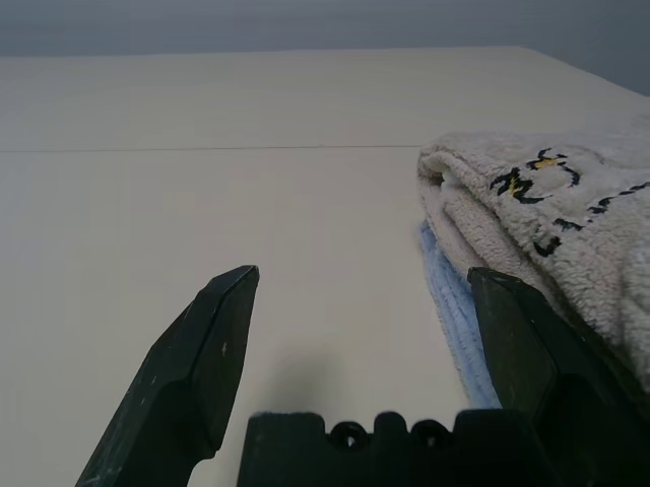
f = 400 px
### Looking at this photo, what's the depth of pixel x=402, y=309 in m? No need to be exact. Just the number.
0.19

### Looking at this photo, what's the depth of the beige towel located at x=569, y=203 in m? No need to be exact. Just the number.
0.11

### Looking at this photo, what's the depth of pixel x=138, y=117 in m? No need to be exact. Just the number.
0.49

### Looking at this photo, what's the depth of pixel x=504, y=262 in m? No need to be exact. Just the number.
0.13

